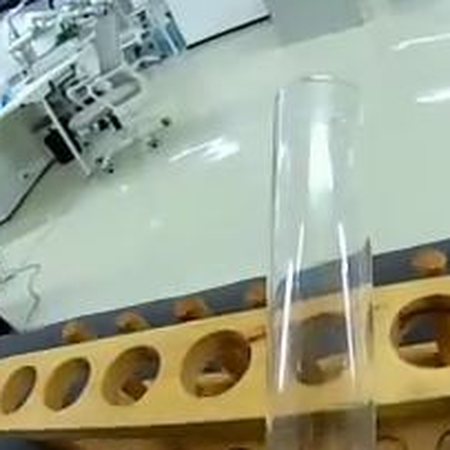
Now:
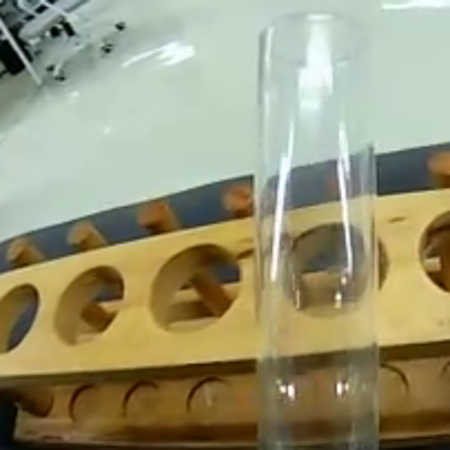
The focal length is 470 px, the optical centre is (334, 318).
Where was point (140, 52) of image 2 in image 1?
[186, 147]
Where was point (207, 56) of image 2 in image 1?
[249, 153]
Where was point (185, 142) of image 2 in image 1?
[230, 239]
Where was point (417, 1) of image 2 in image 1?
[449, 92]
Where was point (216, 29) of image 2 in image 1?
[257, 126]
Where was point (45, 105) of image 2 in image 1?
[94, 196]
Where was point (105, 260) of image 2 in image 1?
[145, 340]
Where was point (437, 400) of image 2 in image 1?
out of view
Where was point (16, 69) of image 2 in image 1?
[66, 159]
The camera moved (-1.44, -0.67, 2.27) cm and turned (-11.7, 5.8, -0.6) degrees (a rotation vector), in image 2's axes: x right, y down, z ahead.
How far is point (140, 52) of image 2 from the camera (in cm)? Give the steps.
Same point in image 1: (186, 147)
Lens distortion: too large to triangulate
Estimated depth ~ 209.5 cm
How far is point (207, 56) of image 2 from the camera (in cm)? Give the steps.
Same point in image 1: (249, 153)
Lens distortion: too large to triangulate
Estimated depth ~ 187.9 cm
